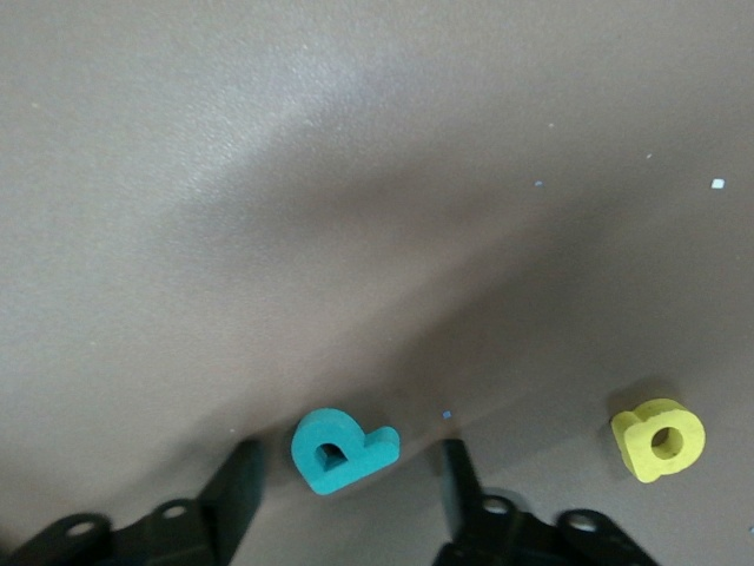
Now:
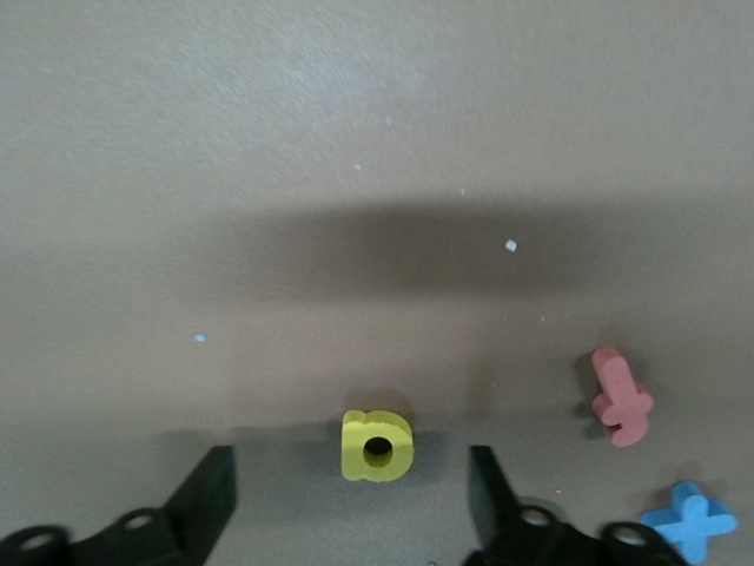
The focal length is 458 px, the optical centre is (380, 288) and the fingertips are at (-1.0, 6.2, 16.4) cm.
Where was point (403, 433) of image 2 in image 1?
[686, 413]
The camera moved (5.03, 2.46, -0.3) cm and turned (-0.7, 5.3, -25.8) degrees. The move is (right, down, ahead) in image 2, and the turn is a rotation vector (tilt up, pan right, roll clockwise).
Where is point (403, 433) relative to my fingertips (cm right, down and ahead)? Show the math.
In image 1: (686, 413)
Lens distortion: small
Without the rotation = (686, 413) rotated by (0.7, -5.3, 25.8) degrees = (551, 507)
Shift in x = 551 - 403 = 148 px
Pixels from centre = 551 - 380 = 171 px
Depth = (focal length · move right - pixels from centre · move ahead) / shift = (458 · 5.03 - 171 · (-0.3)) / 148 = (2303.74 - (-51.3)) / 148 = 2355.04 / 148 = 15.9 cm
Right of the camera = (x - centre x) · depth / focal length = (403 - 380) · 15.9 / 458 = 0.8 cm
Down from the camera = (y - centre y) · depth / focal length = (433 - 288) · 15.9 / 458 = 5.0 cm
From the fingertips = (right, down, depth) - fingertips = (0.8, 5.0, 15.9) - (-1.0, 6.2, 16.4) = (1.8, -1.2, -0.5) cm
Is that point where the fingertips would close? maybe
